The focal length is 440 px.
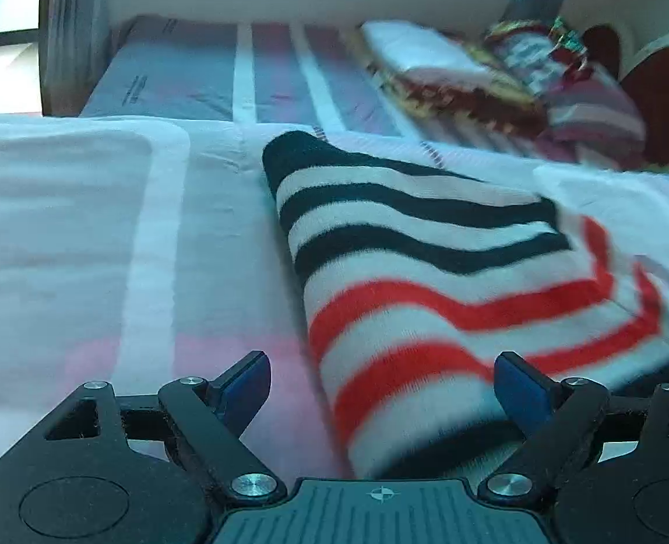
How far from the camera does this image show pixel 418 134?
1.002 meters

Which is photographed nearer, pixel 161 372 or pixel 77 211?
pixel 161 372

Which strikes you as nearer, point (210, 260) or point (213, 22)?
point (210, 260)

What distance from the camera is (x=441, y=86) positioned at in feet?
3.424

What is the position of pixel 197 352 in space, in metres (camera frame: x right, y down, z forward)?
(-0.063, 0.037, 0.189)

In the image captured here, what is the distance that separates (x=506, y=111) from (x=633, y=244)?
3.074 ft

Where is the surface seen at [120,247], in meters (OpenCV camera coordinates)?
(-0.118, -0.012, 0.218)

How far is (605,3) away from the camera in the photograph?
143.9 centimetres

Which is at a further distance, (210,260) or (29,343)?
(210,260)

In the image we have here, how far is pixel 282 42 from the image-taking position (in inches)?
51.22

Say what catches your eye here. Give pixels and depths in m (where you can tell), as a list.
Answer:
- pale pink bedsheet [62,224]: 0.213 m
- striped garment [429,259]

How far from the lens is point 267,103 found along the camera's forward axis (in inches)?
37.25

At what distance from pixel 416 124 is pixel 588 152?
656 mm

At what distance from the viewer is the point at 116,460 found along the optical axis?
0.070 metres

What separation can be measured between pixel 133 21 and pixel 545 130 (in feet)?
4.811

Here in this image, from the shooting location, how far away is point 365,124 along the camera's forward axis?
973mm

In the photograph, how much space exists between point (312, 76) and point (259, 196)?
38.78 inches

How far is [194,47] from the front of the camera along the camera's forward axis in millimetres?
1129
